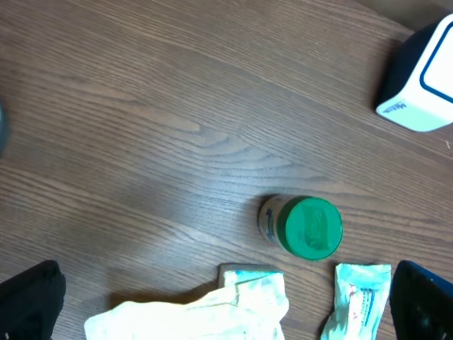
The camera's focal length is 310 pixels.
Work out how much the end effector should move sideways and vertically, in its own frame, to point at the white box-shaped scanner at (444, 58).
28 centimeters right, 3 centimeters up
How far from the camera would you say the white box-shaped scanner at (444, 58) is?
36 centimeters
